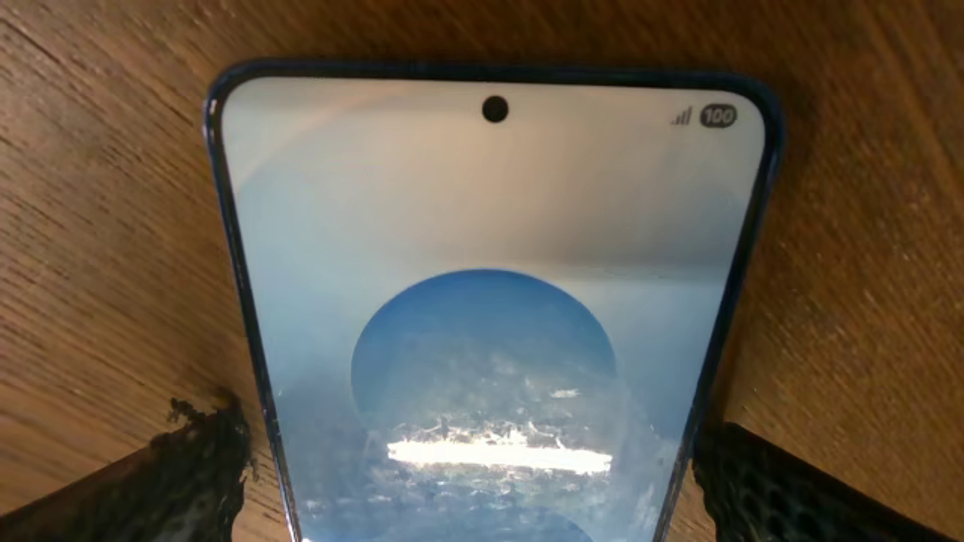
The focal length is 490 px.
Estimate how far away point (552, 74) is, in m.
0.07
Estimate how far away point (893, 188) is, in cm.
7.9
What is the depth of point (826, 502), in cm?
6.7
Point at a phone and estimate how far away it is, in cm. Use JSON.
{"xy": [493, 217], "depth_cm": 7.4}
